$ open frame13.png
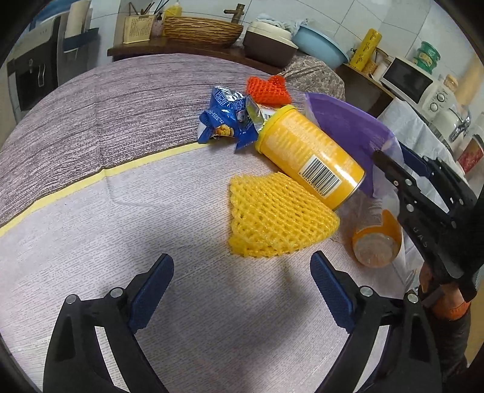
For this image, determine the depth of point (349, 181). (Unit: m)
0.156

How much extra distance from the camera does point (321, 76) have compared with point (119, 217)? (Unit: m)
0.536

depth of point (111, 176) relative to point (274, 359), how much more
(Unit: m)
0.039

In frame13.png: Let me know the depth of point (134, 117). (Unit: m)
0.191

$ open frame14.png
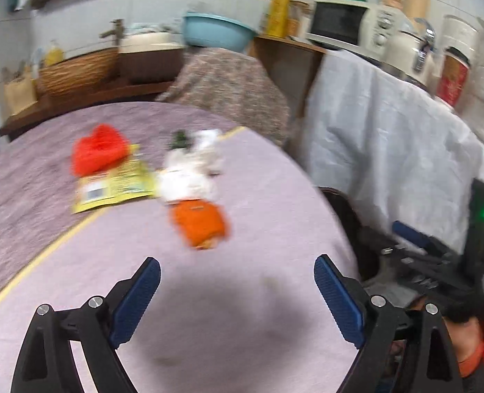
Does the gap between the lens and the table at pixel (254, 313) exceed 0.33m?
No.

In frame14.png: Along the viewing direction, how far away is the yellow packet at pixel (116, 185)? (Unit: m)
0.226

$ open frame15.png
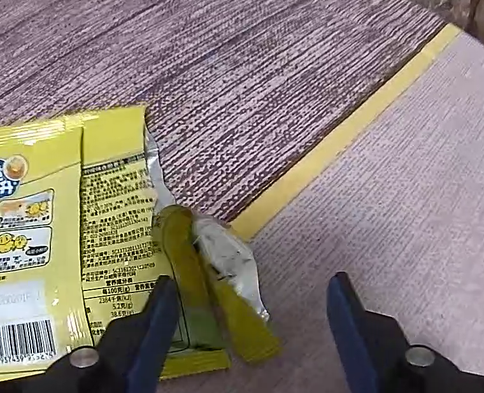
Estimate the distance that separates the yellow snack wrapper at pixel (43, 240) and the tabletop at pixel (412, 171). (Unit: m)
0.156

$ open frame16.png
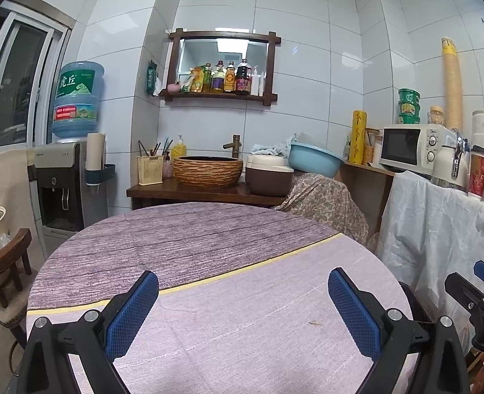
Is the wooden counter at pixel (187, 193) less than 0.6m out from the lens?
No.

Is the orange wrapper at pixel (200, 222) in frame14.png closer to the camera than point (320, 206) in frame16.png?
Yes.

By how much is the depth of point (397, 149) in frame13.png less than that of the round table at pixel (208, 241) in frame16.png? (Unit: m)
0.343

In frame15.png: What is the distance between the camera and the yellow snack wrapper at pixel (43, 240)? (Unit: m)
0.133

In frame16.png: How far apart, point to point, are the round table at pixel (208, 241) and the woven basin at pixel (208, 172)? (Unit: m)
0.559

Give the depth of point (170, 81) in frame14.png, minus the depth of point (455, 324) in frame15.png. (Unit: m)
0.514

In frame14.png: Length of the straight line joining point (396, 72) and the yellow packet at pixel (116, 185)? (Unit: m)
0.705

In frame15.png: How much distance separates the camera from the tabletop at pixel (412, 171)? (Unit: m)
0.163

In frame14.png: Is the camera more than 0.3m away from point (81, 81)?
Yes.

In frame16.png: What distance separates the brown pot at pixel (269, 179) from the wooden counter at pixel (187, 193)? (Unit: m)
0.381

